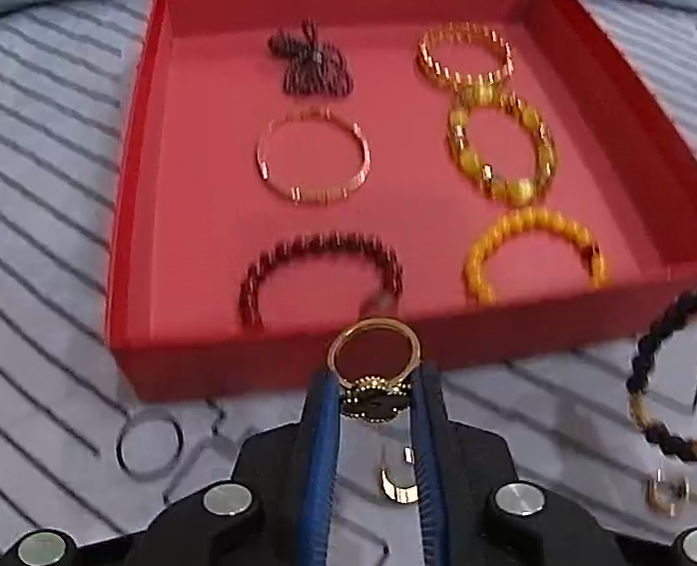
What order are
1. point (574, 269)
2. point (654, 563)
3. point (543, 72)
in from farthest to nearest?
point (543, 72), point (574, 269), point (654, 563)

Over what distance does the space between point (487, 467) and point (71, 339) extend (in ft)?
0.63

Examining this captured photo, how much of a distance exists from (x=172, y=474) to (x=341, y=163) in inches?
6.35

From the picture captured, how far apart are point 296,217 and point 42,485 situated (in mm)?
155

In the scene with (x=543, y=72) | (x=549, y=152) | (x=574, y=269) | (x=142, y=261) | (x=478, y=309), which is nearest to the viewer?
(x=478, y=309)

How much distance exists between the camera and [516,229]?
0.27 m

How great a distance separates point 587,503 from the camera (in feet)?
0.66

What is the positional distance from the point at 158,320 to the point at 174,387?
1.52 inches

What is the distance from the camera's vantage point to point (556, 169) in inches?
11.30

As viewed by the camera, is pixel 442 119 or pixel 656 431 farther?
pixel 442 119

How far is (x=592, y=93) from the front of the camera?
0.30 metres

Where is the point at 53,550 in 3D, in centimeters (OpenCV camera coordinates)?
(-3.8, 3.6, 6.8)

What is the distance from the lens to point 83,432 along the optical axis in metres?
0.21

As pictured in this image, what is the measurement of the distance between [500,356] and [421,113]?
0.15m

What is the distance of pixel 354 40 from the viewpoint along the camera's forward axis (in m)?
0.34

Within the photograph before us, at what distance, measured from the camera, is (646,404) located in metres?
0.22

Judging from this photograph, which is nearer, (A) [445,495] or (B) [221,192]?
(A) [445,495]

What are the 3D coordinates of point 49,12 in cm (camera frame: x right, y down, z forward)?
(-21.0, -18.1, 35.9)

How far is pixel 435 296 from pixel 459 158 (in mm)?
79

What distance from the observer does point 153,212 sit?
0.855 ft

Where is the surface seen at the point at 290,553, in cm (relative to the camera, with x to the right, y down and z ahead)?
(-0.8, 3.6, 7.5)

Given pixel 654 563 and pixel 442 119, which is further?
pixel 442 119

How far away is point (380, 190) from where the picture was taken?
279 millimetres
